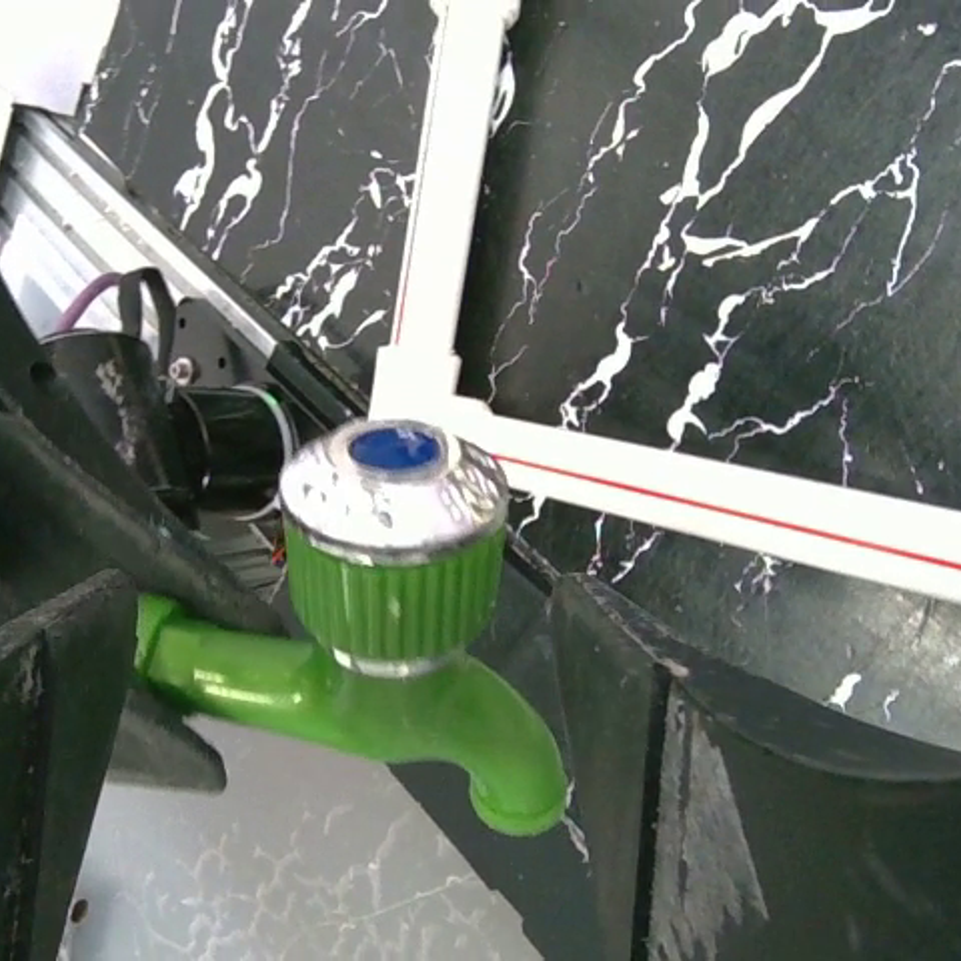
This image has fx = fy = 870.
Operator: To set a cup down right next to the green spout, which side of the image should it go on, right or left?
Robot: left
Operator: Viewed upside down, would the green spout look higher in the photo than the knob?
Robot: yes
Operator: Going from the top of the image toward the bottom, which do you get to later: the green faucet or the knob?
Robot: the green faucet
